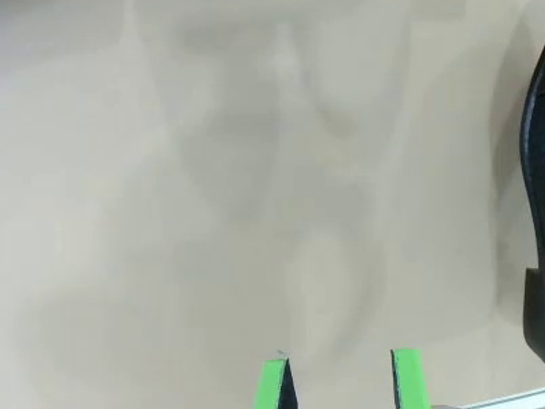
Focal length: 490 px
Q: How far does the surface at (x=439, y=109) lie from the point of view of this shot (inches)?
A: Roughly 12.5 in.
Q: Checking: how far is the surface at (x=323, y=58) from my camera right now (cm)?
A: Roughly 30.8 cm.
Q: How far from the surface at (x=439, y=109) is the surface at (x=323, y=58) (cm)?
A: Roughly 8.6 cm.
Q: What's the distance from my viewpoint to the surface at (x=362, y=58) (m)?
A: Roughly 0.308 m.
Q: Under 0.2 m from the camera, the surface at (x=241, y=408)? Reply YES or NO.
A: NO.
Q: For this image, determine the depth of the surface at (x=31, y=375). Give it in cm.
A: Roughly 35.6 cm.
